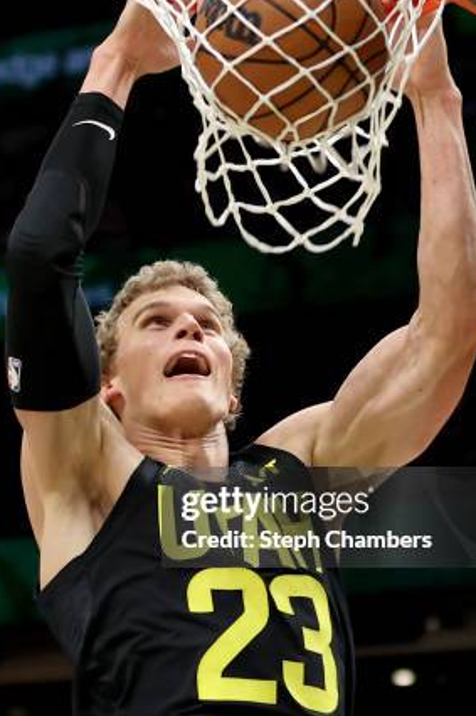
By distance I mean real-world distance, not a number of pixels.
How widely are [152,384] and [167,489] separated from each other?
419 millimetres

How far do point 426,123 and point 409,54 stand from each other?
25 centimetres

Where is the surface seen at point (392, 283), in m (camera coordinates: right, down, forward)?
(0.91, -0.43, 15.72)

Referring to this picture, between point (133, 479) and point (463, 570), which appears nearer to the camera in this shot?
point (133, 479)

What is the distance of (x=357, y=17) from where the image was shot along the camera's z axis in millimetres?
4758

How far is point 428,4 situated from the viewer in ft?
16.1

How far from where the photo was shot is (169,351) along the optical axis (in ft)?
17.3

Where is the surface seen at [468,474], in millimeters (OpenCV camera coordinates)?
(1066, 537, 12403)

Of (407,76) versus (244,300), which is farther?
(244,300)

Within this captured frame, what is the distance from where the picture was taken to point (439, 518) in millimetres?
9449

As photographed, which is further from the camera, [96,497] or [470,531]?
[470,531]

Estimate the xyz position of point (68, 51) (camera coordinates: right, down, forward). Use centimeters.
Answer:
(-111, -200, 1753)

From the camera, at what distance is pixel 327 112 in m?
4.81

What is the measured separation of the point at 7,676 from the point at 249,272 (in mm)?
3075

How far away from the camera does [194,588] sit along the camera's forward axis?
4.69 metres

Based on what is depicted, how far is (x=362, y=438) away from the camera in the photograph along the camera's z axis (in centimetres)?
514

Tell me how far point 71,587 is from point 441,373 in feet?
2.74

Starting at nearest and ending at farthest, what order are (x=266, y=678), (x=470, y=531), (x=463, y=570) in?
(x=266, y=678), (x=470, y=531), (x=463, y=570)

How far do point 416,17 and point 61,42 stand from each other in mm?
13045

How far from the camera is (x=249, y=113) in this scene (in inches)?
189

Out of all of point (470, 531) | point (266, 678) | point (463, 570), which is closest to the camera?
point (266, 678)

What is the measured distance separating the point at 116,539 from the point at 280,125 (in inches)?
31.6

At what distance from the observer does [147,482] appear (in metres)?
4.91
